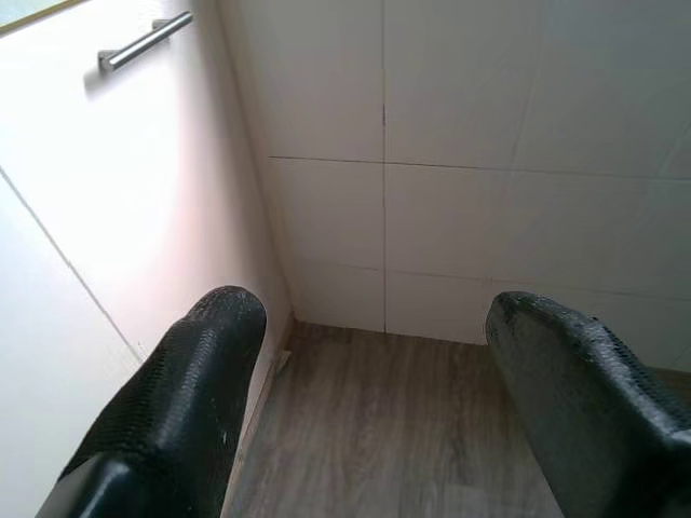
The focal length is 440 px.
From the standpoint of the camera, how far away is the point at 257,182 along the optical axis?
0.75 m

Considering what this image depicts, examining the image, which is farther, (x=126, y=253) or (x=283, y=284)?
(x=283, y=284)

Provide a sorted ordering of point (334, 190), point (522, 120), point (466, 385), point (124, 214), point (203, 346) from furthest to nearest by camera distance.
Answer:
point (466, 385) > point (334, 190) > point (522, 120) > point (124, 214) > point (203, 346)

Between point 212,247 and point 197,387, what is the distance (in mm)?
579

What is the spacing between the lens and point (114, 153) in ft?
1.36

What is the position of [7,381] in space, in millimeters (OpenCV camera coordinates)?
(-264, 94, 336)

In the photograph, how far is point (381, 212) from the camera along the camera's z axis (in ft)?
2.57

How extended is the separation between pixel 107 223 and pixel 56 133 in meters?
0.10

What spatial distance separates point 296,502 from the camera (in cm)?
76.9

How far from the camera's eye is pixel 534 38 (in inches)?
20.62

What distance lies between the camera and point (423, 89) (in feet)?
1.97

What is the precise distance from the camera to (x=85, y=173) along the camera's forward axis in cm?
38.6

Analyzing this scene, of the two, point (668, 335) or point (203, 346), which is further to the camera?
point (668, 335)

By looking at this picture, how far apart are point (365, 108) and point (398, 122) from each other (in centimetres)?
5.3

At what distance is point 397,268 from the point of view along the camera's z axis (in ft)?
2.88

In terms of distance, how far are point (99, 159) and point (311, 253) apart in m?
0.53

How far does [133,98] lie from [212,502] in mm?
455

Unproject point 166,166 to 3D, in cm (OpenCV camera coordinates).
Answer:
(-20.8, -10.6, 49.8)

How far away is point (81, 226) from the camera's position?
1.274 ft

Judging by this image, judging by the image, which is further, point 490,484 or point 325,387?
point 325,387

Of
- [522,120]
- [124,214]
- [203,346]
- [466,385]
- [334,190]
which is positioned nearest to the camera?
[203,346]

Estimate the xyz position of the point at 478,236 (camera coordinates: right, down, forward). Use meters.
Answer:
(0.231, -0.040, 0.779)

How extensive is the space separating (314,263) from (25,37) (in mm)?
645
